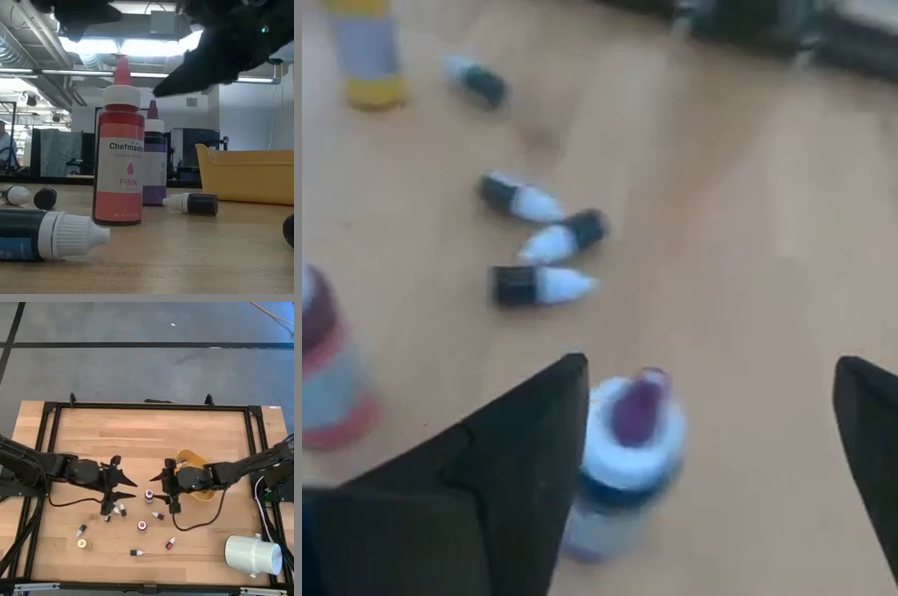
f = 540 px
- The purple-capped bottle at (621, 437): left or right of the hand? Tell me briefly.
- Left, I think.
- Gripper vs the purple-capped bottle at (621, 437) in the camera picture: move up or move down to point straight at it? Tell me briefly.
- Down.
